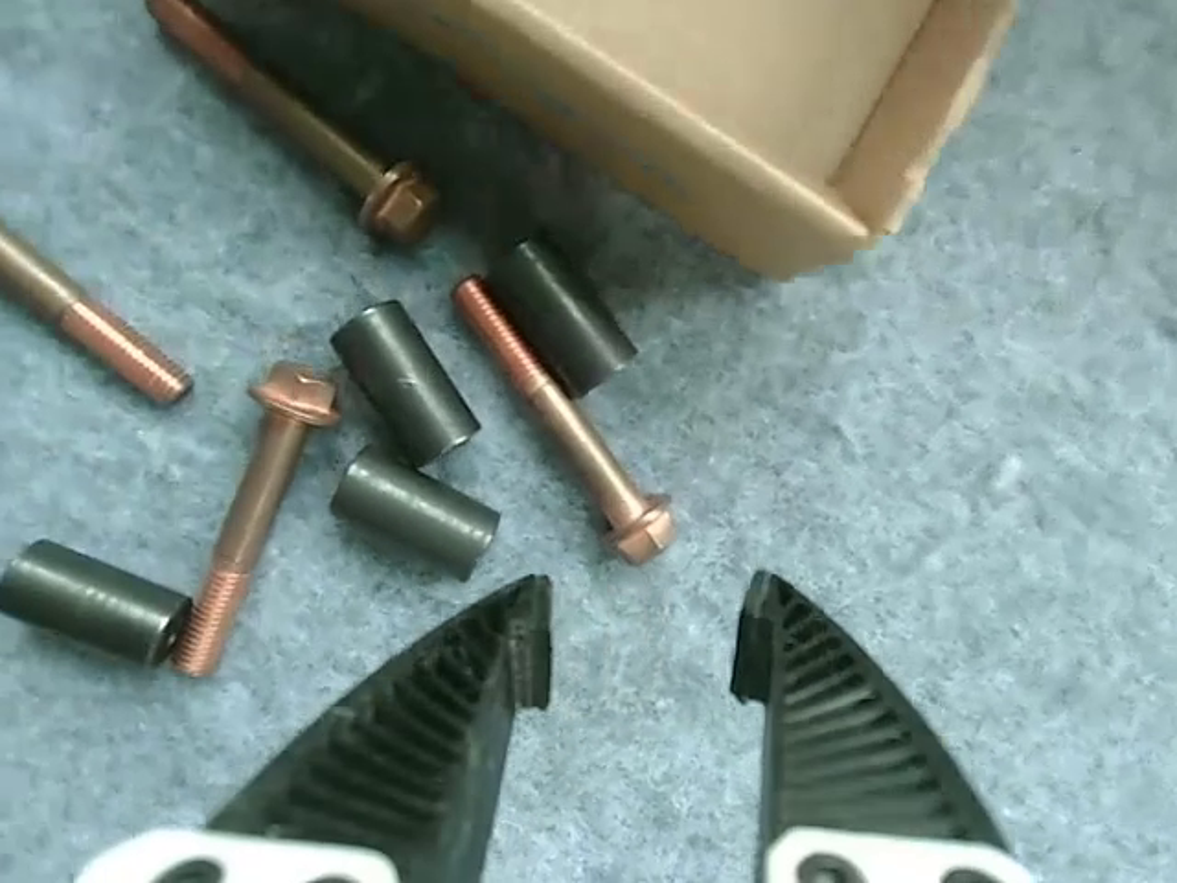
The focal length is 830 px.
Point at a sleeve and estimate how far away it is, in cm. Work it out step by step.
Location: (561, 313)
Edge pixels: (513, 249), (608, 376)
Size in the image = √((608 - 513)² + (376 - 249)²) = 159 px
Actual size ≈ 3.4 cm
Distance from the camera = focal length × actual size / size in the image = 830 × 3.4 / 159 = 17.7 cm
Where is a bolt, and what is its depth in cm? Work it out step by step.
Location: (561, 420)
Edge pixels: (452, 299), (661, 549)
Size in the image = √((661 - 452)² + (549 - 299)²) = 326 px
Actual size ≈ 7.4 cm
Distance from the camera = focal length × actual size / size in the image = 830 × 7.4 / 326 = 18.8 cm
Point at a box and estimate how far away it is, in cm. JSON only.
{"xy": [738, 94], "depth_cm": 19.4}
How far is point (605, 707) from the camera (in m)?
0.20
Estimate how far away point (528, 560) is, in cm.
19.8
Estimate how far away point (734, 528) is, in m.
0.20
